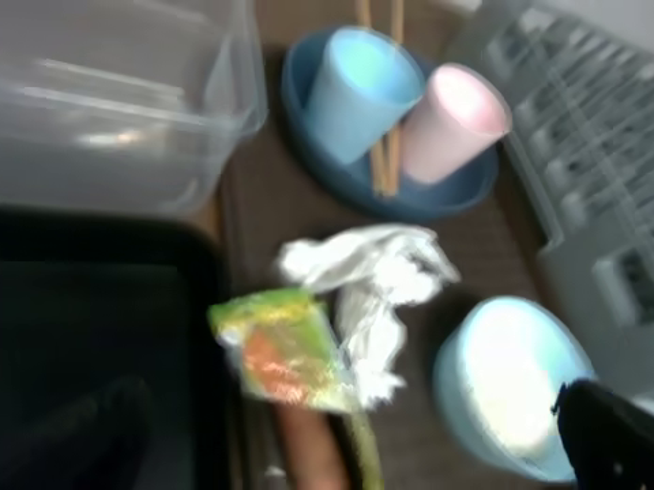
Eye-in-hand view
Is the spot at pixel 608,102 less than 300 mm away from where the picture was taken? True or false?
False.

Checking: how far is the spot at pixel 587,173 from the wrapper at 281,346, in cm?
Approx. 33.1 cm.

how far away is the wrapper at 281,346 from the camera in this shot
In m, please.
Approx. 0.222 m.

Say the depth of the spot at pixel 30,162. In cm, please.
Approx. 22.4 cm.

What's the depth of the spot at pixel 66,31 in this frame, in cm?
Approx. 28.9 cm.

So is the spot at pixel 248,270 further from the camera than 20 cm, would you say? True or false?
True.

